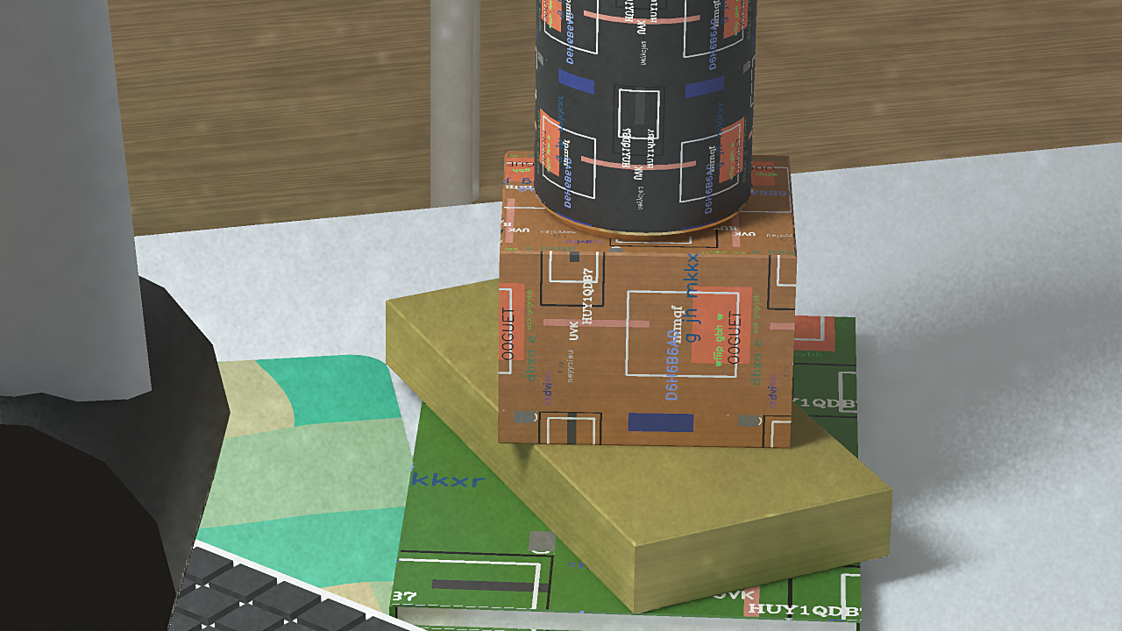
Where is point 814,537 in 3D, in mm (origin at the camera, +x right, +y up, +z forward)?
(85, -74, 1611)

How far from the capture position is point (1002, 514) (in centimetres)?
167.9

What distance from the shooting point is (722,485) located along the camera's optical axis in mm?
1616

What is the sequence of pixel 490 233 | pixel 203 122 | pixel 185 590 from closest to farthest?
1. pixel 185 590
2. pixel 490 233
3. pixel 203 122

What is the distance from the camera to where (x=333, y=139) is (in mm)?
3714

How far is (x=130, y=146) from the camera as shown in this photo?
3697 mm

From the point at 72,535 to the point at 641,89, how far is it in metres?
0.394

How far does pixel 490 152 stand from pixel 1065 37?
0.525m

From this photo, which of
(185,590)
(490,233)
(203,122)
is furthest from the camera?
(203,122)

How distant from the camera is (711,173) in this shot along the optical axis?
161.0cm

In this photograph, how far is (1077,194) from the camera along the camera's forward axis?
192.1cm

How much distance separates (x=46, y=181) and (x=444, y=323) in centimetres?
50.2

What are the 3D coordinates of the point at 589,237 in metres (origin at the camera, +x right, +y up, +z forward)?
(0.010, 0.026, 1.620)

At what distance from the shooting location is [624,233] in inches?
63.47

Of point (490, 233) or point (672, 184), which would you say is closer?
point (672, 184)

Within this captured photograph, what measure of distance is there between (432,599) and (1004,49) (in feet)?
7.711

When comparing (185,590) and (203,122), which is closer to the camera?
(185,590)

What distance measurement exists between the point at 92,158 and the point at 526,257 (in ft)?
1.262

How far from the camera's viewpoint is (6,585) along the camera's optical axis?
1259mm

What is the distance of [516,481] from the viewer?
5.447ft

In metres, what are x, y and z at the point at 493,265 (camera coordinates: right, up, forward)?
(-0.026, 0.019, 1.855)

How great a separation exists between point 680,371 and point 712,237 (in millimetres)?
47

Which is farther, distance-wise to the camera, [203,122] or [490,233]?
[203,122]
